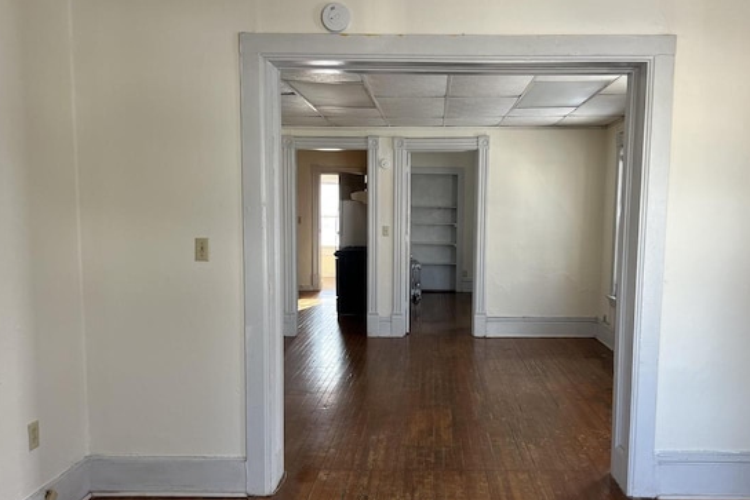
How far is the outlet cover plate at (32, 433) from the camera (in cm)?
224.3
